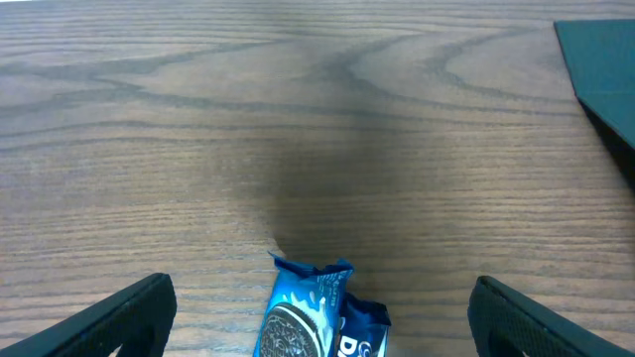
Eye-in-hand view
**Shift needed to aim at the blue cookie packet at 301,321, excluding any forward motion in mm?**
Left 10mm and down 77mm.

**Report the depth value at the blue cookie packet at 301,321. [mm]**
Roughly 178mm.

